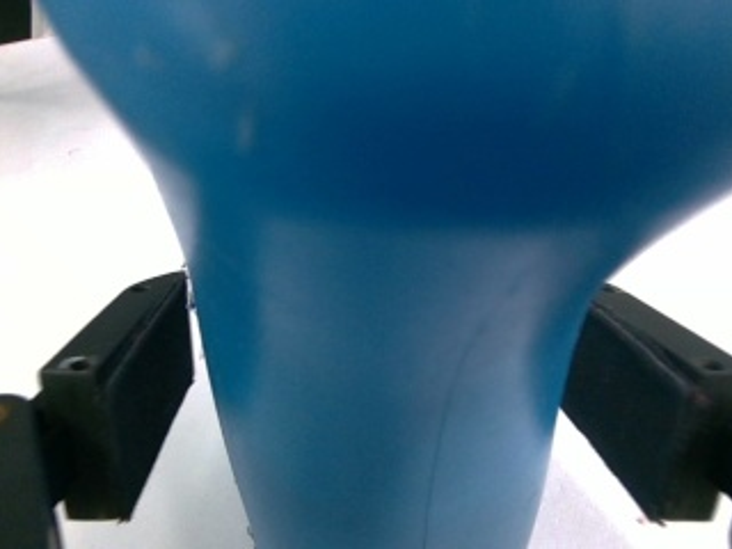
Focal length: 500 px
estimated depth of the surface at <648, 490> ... 7.6 cm
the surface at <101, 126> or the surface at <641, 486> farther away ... the surface at <101, 126>
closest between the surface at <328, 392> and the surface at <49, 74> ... the surface at <328, 392>
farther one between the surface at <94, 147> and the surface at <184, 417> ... the surface at <94, 147>
